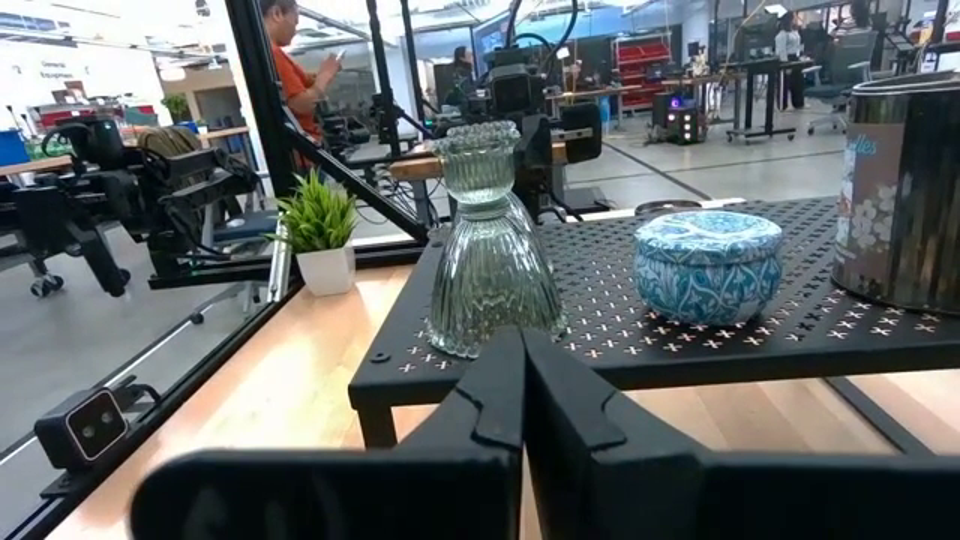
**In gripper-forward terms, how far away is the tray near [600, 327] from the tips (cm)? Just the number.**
10.2

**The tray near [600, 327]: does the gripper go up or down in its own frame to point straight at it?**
down

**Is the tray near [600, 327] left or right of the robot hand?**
right

